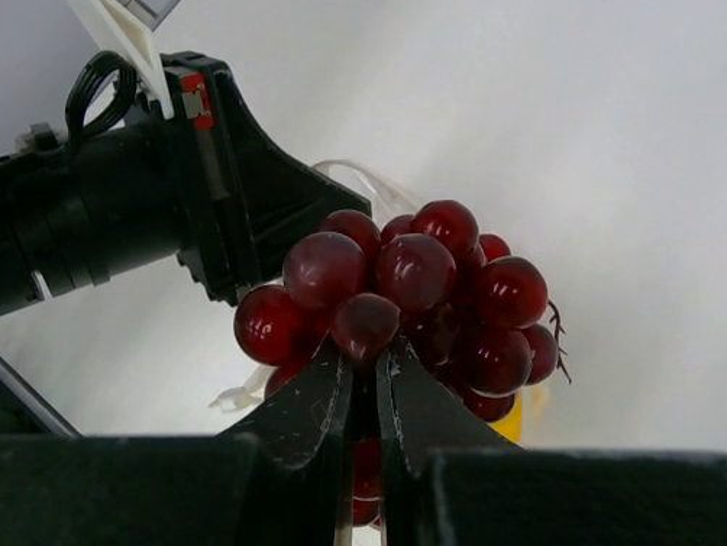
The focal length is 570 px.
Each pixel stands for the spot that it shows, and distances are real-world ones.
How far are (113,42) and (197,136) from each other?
0.041m

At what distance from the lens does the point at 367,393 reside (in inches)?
4.23

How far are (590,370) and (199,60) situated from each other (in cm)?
34.8

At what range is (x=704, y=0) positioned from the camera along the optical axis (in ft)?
1.689

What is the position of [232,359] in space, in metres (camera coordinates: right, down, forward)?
(-0.115, 0.076, 0.509)

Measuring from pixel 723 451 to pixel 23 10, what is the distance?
813 mm

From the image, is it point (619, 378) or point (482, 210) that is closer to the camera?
point (619, 378)

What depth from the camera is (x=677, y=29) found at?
511 mm

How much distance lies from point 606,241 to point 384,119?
0.796ft

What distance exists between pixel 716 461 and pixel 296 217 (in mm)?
247

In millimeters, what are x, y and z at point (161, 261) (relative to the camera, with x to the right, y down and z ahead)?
(-201, -12, 572)

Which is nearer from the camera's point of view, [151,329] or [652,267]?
[652,267]

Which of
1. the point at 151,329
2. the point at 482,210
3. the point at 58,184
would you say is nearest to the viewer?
the point at 58,184

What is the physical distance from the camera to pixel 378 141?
55.4 cm

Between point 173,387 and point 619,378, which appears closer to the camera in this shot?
point 619,378

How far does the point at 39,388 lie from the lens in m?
0.554

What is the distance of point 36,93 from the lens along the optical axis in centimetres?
70.5

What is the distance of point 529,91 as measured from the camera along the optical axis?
1.735ft

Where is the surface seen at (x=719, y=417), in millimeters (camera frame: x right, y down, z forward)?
(249, 101, 389)

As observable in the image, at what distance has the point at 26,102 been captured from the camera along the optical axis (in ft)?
2.299

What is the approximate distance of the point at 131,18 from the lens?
0.185 metres

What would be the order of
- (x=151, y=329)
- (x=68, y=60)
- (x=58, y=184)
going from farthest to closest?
(x=68, y=60)
(x=151, y=329)
(x=58, y=184)

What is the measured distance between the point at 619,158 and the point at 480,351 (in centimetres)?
40.2
